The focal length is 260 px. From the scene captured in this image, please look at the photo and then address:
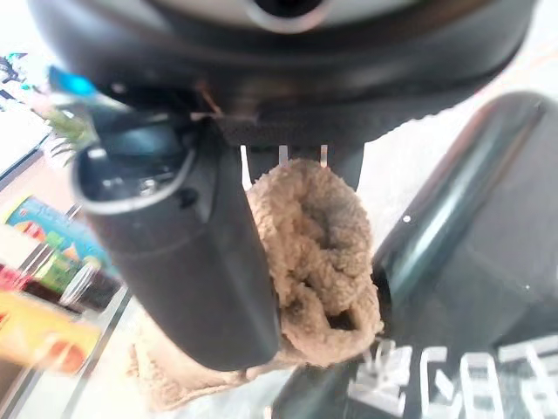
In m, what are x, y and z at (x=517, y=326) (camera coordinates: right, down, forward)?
(0.089, 0.041, 0.097)

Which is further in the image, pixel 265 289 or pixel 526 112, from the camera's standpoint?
pixel 526 112

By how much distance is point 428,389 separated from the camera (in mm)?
102

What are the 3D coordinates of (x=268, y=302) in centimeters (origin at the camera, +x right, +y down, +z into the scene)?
(-0.3, 2.3, 6.9)

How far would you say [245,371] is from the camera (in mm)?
115

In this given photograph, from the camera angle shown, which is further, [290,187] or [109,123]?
[290,187]

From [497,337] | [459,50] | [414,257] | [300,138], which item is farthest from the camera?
[414,257]

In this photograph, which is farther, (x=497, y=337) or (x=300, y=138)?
(x=497, y=337)

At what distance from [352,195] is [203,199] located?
0.167 ft

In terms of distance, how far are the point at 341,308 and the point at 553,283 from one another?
0.088 meters

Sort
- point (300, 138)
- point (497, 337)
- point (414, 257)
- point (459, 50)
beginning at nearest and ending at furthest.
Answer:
point (459, 50) < point (300, 138) < point (497, 337) < point (414, 257)

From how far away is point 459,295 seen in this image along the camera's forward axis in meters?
0.117

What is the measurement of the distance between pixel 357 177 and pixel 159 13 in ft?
0.282

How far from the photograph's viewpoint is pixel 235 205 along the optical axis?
59mm

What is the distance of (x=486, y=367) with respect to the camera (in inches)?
3.73

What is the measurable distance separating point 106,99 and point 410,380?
13.8 cm

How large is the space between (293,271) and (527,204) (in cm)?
12.4

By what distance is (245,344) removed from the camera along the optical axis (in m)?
0.071

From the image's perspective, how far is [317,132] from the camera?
6.4 centimetres

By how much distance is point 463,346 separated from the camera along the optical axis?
0.104m

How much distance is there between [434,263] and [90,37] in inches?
5.85

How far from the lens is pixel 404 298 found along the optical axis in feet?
0.425

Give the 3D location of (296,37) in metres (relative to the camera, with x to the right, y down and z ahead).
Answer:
(0.003, -0.028, 0.041)
